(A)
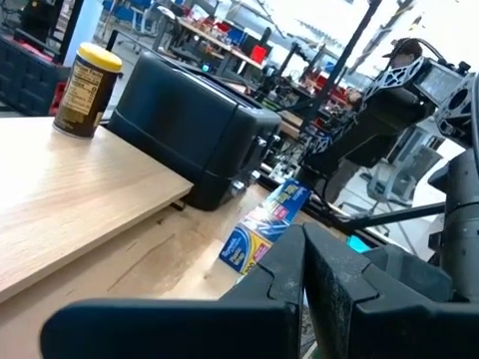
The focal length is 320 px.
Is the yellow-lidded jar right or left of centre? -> Left
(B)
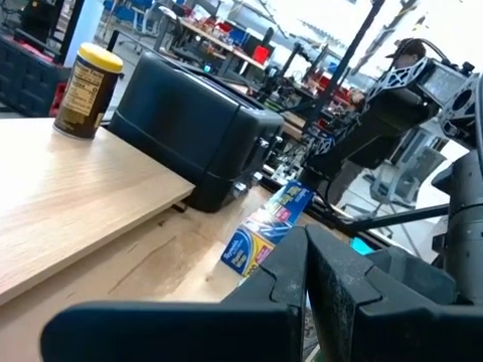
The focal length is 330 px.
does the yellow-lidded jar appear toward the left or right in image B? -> Left
